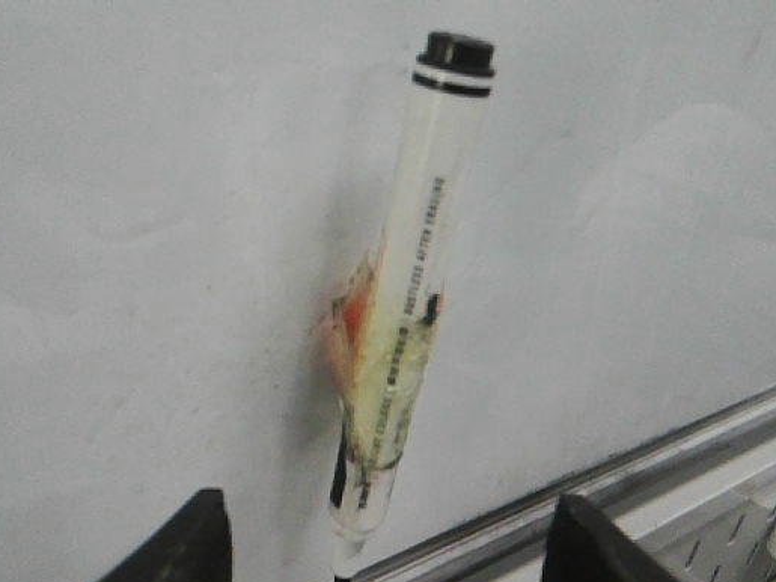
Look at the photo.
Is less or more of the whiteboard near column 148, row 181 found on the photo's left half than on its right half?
More
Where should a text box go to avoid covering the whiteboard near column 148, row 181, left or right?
Right
